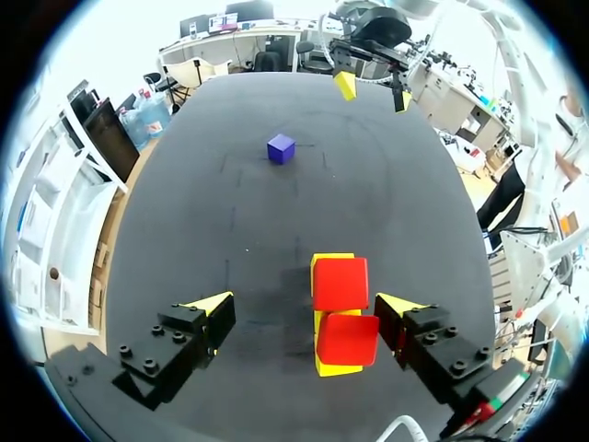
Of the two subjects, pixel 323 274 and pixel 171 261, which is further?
pixel 171 261

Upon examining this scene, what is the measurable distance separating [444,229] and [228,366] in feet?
1.244

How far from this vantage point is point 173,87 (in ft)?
4.053

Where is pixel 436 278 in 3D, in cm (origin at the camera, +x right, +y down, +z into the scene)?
(19.9, 8.0, 23.3)

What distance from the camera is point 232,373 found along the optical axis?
0.534ft

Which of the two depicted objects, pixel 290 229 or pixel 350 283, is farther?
pixel 290 229

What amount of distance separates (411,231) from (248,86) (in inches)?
20.44

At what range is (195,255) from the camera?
21.8cm

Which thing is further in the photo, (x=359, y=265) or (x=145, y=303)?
(x=145, y=303)

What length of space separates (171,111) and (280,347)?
2.185m

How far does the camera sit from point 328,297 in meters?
0.101

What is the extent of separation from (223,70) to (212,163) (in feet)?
5.645

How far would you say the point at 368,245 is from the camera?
0.246 metres

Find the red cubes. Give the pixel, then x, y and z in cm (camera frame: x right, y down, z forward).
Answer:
[340,282], at (2.1, 3.2, 10.5)

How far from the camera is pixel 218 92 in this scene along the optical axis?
15.49 inches

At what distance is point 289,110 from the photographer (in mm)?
360

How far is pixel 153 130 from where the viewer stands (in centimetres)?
125.6

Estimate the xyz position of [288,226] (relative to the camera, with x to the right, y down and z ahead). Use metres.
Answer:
(-0.019, 0.002, 0.247)
